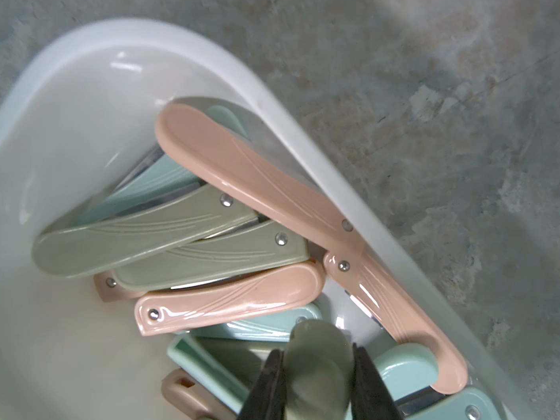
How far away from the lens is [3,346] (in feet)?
0.45

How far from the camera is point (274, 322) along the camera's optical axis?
0.479 feet

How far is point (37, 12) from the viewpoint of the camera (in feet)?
0.46

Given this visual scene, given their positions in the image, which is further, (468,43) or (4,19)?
(4,19)

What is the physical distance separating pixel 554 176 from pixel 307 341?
13.6 centimetres

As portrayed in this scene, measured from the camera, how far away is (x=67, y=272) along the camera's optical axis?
139 millimetres

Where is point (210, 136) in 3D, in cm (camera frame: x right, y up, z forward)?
(-2.9, 2.9, 11.9)

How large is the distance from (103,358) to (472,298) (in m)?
0.20

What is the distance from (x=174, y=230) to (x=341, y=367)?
0.09m

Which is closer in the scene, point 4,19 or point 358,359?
point 358,359

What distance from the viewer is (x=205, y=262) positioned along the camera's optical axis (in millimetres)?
136

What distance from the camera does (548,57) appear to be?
0.336ft

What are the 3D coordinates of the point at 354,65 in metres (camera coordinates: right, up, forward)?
(0.035, 0.062, 0.119)

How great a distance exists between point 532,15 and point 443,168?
0.07 m

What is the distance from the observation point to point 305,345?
0.09 m

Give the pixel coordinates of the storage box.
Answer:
(49, 110)

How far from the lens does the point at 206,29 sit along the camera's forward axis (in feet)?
0.42

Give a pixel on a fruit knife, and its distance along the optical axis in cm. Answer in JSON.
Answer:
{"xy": [316, 380], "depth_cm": 8.0}

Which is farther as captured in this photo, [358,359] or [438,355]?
[438,355]
